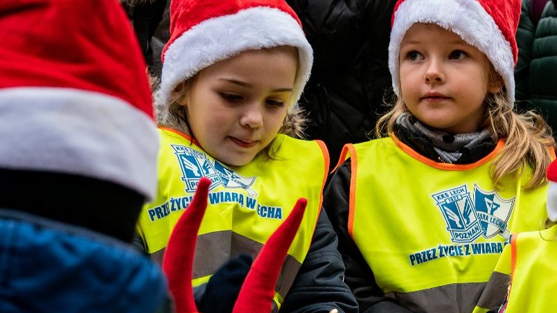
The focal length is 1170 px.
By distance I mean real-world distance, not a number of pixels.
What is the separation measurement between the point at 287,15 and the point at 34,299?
5.66ft

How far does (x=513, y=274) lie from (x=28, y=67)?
1617mm

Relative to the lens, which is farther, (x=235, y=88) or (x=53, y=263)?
(x=235, y=88)

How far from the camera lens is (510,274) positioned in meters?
2.82

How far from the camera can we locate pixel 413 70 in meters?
3.20

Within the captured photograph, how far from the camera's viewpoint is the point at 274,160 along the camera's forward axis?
2.99 metres

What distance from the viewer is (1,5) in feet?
4.77

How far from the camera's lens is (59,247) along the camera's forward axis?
1333 millimetres

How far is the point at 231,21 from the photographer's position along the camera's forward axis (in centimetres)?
288

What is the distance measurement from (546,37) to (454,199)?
0.73 metres

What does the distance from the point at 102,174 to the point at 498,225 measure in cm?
181

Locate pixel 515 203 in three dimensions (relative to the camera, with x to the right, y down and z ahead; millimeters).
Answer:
(626, 124, 3060)

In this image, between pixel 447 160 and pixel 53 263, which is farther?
pixel 447 160

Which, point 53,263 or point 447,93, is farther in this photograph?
point 447,93

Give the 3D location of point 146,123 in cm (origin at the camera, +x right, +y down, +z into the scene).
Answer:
(-17, -4, 147)

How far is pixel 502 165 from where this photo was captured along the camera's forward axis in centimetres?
307

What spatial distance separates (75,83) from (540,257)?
5.22 feet

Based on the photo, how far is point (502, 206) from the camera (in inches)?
120

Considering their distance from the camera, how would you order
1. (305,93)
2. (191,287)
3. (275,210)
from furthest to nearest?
(305,93) → (275,210) → (191,287)

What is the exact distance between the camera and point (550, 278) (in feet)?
8.77

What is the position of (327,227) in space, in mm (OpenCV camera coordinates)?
(125, 182, 2980)

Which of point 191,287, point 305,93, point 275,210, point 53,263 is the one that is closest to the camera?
point 53,263

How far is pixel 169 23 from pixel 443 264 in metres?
1.09
